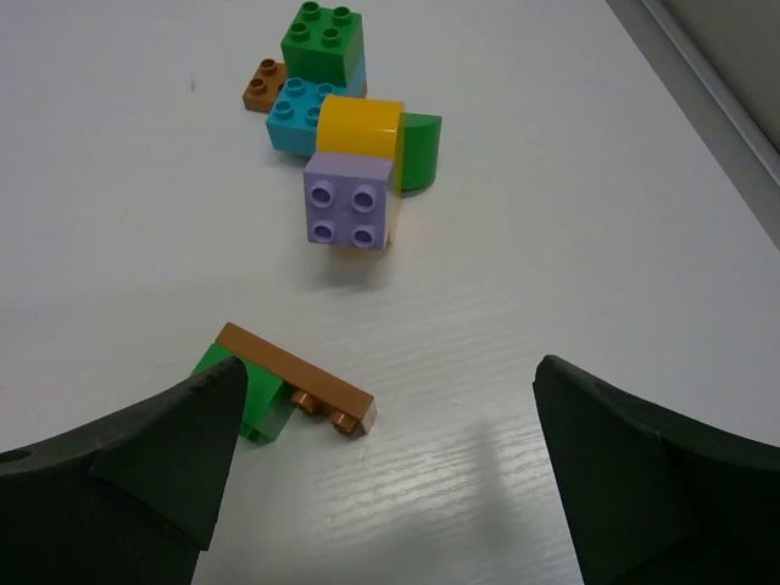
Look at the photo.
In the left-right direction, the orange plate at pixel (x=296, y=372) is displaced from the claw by 3 centimeters left.
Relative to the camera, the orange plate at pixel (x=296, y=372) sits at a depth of 18 centimeters.
